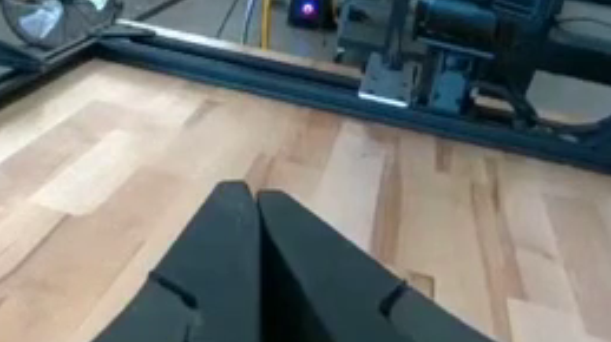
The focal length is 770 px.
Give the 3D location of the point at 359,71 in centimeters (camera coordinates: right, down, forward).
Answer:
(4.5, -8.7, 67.5)

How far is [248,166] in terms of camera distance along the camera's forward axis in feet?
1.626

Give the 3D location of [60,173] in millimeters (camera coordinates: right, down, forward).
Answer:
(-146, 2, 440)

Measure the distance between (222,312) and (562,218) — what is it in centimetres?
47.4

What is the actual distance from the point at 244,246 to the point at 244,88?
20.72 inches

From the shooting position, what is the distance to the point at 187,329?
0.067 m

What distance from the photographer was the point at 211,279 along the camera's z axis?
0.077m

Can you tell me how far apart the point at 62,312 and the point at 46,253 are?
0.149ft

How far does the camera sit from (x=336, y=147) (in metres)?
0.545

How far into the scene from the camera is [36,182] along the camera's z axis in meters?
0.427

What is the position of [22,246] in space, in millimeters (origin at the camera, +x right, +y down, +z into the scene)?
(-142, 38, 373)

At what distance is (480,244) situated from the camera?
468 millimetres

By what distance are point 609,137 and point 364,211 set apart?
0.760 feet

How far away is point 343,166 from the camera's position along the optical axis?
1.710 feet

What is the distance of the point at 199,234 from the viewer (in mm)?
89

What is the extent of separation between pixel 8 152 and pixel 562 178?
378mm

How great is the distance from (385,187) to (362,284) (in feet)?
1.409

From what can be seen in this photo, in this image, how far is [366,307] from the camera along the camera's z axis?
74 mm
